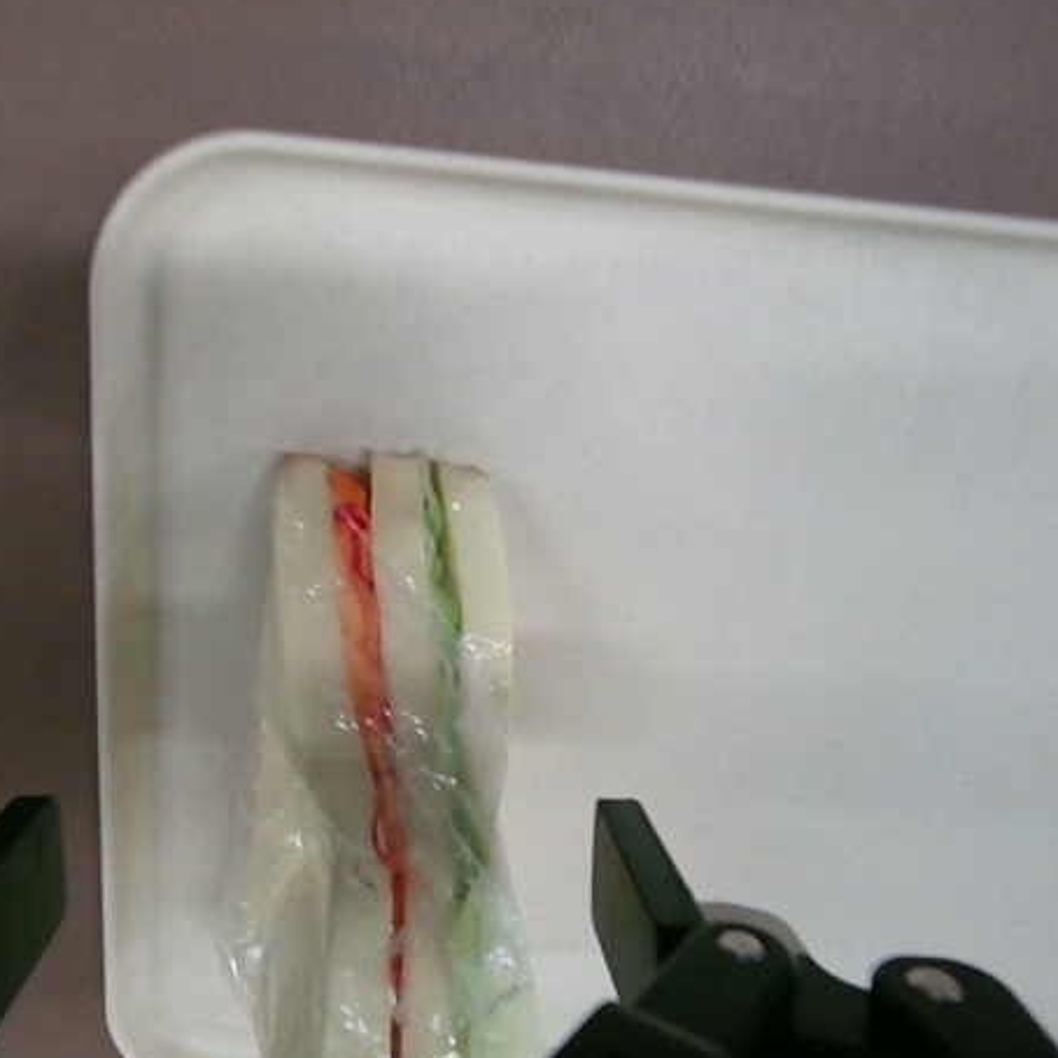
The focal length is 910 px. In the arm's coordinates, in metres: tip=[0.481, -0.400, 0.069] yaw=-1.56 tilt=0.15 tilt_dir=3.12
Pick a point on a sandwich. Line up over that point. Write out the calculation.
Sandwich: at (385, 756)
Going straight down, the gripper lands at: (342, 749)
Gap right in the image ~ 0.009 m
Gap up in the image ~ -0.001 m
Image right, in the arm's axes = (cos(yaw), sin(yaw)) = (cos(-1.56), sin(-1.56)) = (0.011, -1.000)
Image up, in the arm's axes = (-sin(yaw), cos(yaw)) = (1.000, 0.011)
Move = gap right * image right + gap up * image up = 0.009 * (0.011, -1.000) + (-0.001) * (1.000, 0.011) = (-0.001, -0.009) m
New position = tip + move = (0.481, -0.400) + (-0.001, -0.009) = (0.480, -0.409) m
Length of the move = sqrt((-0.001)**2 + (-0.009)**2) = 0.009 m
Already lined up (within 0.02 m)? 0.009 < 0.02, so yes
